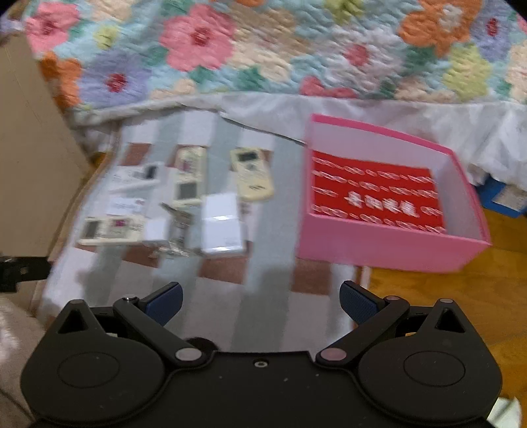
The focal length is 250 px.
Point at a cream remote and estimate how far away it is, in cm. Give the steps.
Location: (255, 186)
Opposite edges: (237, 176), (268, 170)
Span in pixels = sqrt((268 - 237)**2 + (176 - 170)**2) = 32 px
Real span ~ 5.6 cm
Depth = focal length * real span / span in pixels = 250 * 5.6 / 32 = 43.8 cm
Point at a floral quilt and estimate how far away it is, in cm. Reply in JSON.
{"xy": [103, 54], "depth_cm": 31.5}
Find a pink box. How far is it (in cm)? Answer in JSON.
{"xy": [333, 239], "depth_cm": 29.0}
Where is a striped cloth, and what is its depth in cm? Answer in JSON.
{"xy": [269, 301], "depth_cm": 32.1}
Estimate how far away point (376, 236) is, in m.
0.27
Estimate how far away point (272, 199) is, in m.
0.41
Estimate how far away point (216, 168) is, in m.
0.45
